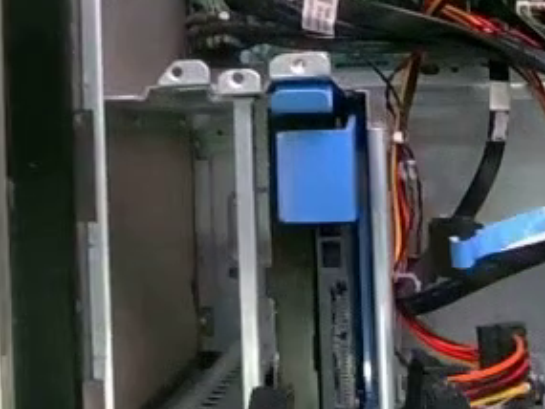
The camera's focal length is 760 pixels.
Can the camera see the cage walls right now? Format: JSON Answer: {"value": true}
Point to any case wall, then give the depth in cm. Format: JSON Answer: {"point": [33, 136], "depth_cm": 21.3}
